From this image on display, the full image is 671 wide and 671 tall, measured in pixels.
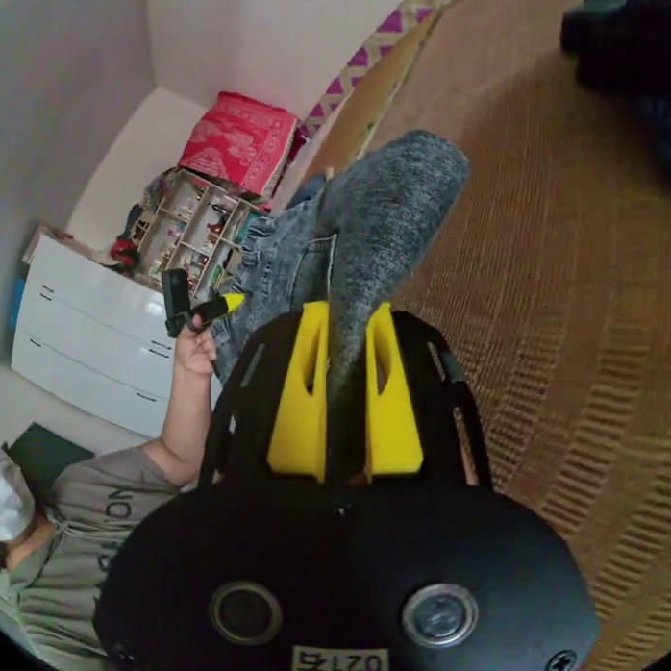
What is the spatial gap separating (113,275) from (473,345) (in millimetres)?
3004

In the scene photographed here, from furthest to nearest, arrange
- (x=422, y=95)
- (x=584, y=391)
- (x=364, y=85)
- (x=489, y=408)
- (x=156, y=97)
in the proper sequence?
(x=156, y=97)
(x=364, y=85)
(x=422, y=95)
(x=489, y=408)
(x=584, y=391)

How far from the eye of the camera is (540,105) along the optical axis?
21.9cm

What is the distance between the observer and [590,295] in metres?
0.164

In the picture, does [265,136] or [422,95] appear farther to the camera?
[265,136]

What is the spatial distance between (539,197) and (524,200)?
20 millimetres

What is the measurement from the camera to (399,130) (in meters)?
0.587

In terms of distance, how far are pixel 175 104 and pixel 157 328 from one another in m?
2.879

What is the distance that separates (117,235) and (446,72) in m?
3.528

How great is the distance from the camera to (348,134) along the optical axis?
104.8 centimetres

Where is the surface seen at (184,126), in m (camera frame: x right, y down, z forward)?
(-1.990, -2.548, 2.513)

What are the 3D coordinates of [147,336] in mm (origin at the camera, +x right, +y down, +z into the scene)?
(-1877, 59, 2391)

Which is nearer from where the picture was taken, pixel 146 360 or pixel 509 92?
pixel 509 92

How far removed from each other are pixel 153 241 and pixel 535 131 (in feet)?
11.855

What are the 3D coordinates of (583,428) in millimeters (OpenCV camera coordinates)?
(183, 77, 147)

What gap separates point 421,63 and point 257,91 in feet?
7.878

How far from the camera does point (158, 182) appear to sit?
2.450 m

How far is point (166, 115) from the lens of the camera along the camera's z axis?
2382 mm

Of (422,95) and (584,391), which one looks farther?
(422,95)

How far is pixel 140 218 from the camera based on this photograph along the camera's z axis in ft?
8.240

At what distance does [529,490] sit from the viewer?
167 millimetres

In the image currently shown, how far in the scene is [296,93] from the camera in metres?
1.969

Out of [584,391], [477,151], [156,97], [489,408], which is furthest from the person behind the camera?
[156,97]
